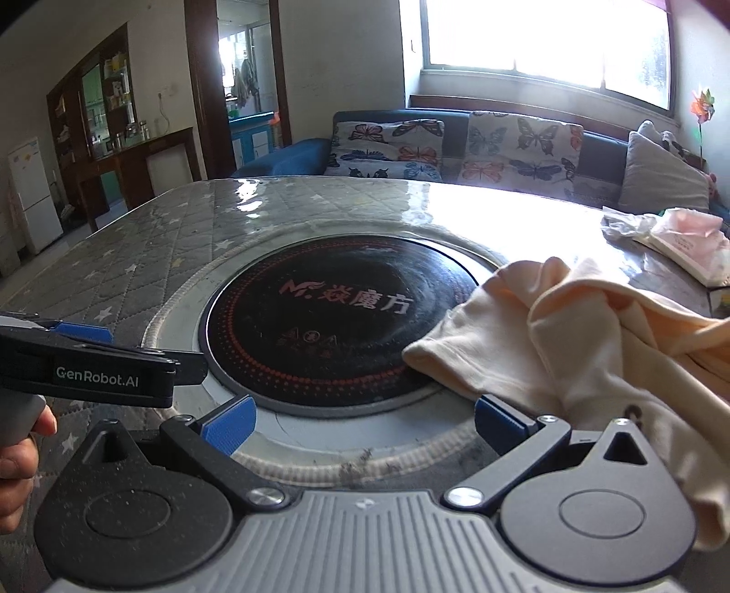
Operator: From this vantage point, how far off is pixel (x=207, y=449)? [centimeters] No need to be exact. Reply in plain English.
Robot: The distance from the camera to pixel (x=207, y=449) is 7 centimeters.
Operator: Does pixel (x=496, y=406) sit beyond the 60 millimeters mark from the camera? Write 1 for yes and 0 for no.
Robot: 1
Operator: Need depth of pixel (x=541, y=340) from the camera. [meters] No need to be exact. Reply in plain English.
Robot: From where the picture was taken, pixel (x=541, y=340) is about 0.18 meters away.
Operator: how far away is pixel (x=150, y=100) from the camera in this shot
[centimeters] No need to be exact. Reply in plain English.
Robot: The camera sees pixel (x=150, y=100) at a depth of 207 centimeters.
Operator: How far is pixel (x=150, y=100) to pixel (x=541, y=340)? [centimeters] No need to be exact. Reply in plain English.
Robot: A straight line from pixel (x=150, y=100) to pixel (x=541, y=340) would be 335 centimeters long.
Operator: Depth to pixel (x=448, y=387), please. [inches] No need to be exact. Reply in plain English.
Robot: Looking through the camera, pixel (x=448, y=387) is about 8 inches away.
